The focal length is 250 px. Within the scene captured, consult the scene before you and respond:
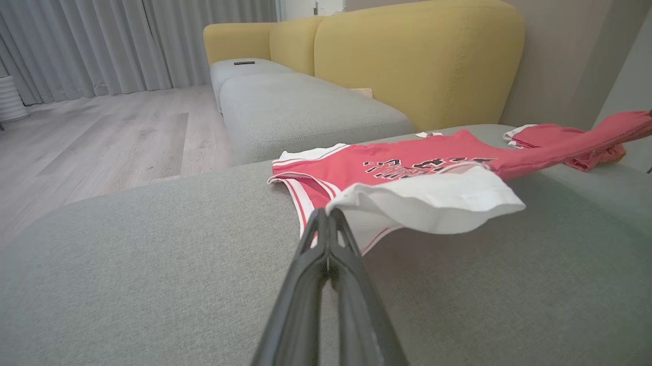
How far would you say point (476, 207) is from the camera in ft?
0.436

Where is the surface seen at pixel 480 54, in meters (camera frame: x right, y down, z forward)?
(0.445, -0.403, 0.696)

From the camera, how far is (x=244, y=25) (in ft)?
8.058

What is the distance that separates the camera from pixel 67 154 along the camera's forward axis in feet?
4.667

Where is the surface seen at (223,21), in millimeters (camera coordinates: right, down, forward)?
(-1280, -2173, 3044)

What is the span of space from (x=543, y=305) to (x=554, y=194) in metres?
0.208

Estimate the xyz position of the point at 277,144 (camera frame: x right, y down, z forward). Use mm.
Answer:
(-129, -131, 663)

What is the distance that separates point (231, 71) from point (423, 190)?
1.839 m

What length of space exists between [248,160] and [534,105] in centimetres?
92.9

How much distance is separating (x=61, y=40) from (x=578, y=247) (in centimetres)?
429.0

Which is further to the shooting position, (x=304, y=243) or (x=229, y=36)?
(x=229, y=36)

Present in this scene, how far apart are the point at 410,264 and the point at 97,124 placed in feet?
8.633

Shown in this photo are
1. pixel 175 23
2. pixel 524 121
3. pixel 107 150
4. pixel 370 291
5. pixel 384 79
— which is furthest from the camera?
pixel 175 23

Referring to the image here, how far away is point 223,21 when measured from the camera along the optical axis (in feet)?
9.974

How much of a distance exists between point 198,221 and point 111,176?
49.96 inches

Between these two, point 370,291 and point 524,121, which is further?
point 524,121

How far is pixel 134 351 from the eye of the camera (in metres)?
0.182

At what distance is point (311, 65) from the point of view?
1.649 meters

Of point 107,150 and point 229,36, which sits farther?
point 229,36

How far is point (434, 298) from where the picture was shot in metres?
0.221

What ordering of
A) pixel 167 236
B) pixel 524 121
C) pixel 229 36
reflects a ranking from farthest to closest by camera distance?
pixel 229 36, pixel 524 121, pixel 167 236

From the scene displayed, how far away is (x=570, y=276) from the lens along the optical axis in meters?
0.243

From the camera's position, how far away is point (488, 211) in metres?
0.133
